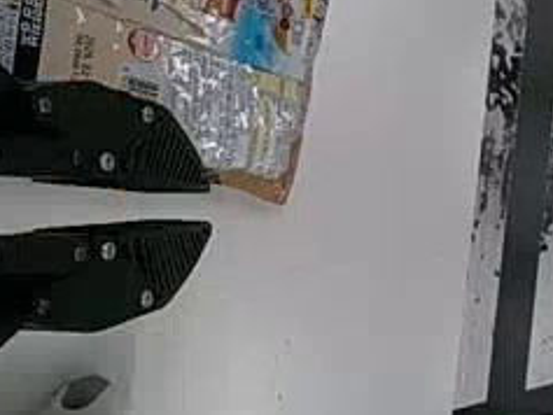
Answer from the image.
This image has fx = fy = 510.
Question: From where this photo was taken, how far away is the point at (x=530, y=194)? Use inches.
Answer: Estimated at 79 inches.

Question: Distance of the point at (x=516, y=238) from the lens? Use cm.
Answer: I'd say 196 centimeters.

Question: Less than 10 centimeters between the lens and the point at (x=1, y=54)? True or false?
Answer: False

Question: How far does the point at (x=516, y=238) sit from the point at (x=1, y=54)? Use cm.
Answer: Just about 206 centimeters.

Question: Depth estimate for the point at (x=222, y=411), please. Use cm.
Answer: About 33 centimeters.

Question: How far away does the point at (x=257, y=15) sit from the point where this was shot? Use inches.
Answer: Estimated at 11 inches.

